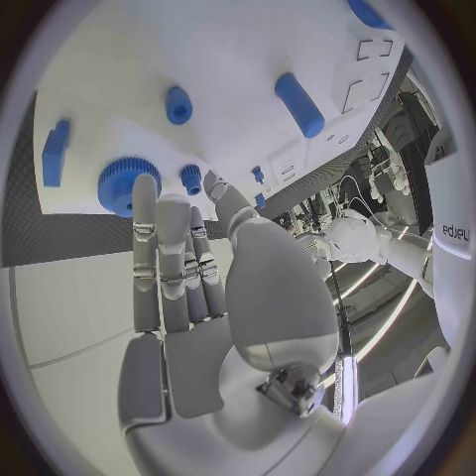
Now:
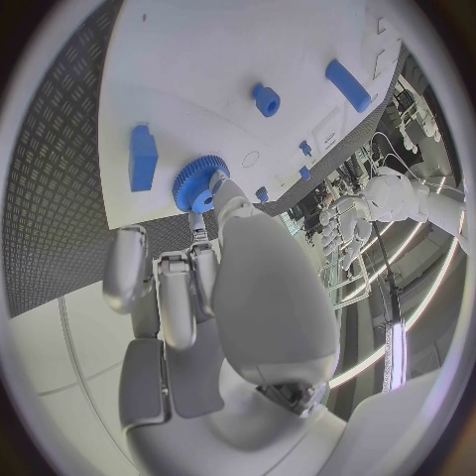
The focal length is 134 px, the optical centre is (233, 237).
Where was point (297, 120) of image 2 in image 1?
[244, 140]
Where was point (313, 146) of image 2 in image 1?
[268, 174]
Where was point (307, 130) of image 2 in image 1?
[261, 155]
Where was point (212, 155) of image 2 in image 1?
[139, 158]
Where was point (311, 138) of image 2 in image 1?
[266, 165]
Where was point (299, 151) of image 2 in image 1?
[251, 176]
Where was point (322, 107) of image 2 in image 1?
[278, 133]
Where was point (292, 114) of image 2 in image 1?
[237, 132]
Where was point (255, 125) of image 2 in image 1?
[187, 135]
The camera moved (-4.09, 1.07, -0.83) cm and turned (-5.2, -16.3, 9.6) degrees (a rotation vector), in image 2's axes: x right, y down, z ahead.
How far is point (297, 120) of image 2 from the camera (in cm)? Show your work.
In image 1: (244, 140)
Lens distortion: too large to triangulate
Depth ~ 11.9 cm
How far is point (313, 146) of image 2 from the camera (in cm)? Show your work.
In image 1: (268, 174)
Lens distortion: too large to triangulate
Depth ~ 19.0 cm
